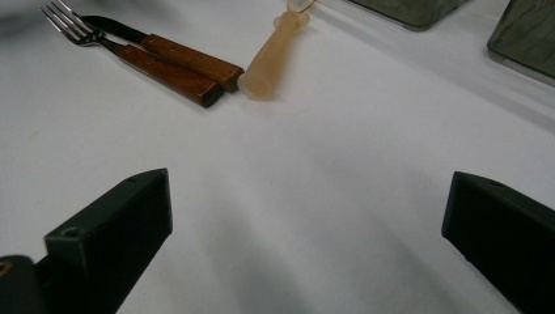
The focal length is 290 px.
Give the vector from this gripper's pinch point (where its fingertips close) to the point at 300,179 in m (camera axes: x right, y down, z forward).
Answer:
(0.002, 0.004, 0.021)

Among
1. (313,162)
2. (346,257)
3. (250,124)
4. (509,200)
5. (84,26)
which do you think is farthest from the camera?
(84,26)

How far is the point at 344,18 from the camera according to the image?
20.7 cm

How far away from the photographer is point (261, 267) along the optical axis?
113 millimetres

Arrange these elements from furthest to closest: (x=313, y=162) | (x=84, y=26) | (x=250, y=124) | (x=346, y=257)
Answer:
(x=84, y=26), (x=250, y=124), (x=313, y=162), (x=346, y=257)

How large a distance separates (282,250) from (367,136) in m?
0.070

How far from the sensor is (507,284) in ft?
0.223

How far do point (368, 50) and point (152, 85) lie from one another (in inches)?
5.70

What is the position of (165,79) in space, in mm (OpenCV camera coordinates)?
(-70, -49, 179)

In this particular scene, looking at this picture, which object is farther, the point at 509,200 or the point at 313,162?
the point at 313,162

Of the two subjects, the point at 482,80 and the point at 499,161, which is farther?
the point at 482,80

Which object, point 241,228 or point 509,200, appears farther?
point 241,228

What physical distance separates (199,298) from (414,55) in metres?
0.175

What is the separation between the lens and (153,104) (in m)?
0.181

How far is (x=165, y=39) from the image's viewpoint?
0.672 feet

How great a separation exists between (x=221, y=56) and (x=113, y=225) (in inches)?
6.45

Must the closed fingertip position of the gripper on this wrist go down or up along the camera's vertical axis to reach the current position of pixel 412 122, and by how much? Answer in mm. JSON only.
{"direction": "up", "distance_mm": 24}

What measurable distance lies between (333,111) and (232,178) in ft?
0.214

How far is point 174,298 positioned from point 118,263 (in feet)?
0.190

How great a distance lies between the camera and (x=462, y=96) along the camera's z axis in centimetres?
15.0

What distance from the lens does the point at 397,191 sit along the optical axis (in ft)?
0.405

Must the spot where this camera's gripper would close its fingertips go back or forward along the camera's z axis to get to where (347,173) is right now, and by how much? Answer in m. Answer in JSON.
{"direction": "forward", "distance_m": 0.020}

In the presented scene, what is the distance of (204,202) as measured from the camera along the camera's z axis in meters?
0.134

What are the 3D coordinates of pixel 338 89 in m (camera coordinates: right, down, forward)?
(0.036, -0.039, 0.165)

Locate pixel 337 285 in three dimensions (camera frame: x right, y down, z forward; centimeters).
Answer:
(2.2, 4.8, 10.5)

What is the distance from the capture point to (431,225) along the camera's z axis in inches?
4.44

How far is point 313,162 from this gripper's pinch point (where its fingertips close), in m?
0.028
